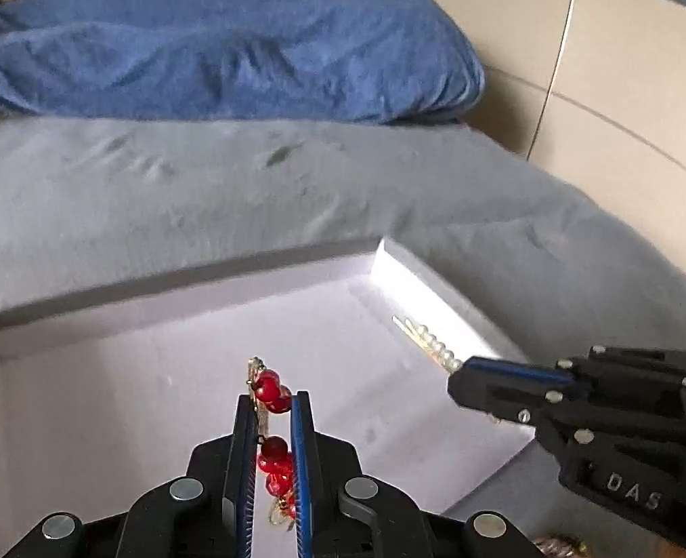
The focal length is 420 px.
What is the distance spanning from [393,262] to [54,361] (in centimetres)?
24.6

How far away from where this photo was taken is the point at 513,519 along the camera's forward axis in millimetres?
185

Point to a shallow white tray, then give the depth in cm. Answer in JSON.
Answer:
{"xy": [168, 333], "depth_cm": 23.8}

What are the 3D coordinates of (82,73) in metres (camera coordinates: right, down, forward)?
(-0.469, -0.403, 0.607)

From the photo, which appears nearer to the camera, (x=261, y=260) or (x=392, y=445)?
(x=392, y=445)

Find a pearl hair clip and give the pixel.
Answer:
(432, 344)

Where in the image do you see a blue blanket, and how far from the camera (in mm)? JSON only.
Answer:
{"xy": [208, 49], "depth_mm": 707}

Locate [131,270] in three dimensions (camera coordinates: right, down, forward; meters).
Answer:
(-0.159, -0.008, 0.287)

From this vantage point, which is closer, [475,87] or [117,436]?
[117,436]

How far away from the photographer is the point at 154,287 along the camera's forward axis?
0.753 feet

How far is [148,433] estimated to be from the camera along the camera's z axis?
181mm

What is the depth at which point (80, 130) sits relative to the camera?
55.1 cm

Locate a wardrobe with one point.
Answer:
[615,28]

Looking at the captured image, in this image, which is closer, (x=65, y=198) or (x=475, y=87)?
(x=65, y=198)

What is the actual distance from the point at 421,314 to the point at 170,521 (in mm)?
259

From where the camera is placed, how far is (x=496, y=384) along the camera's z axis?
15.9 cm

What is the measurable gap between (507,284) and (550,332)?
71 millimetres

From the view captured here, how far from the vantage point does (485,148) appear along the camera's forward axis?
0.864 metres

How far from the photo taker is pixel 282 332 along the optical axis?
0.262 metres

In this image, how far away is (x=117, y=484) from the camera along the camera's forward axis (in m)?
0.153

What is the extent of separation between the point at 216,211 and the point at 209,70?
498 millimetres
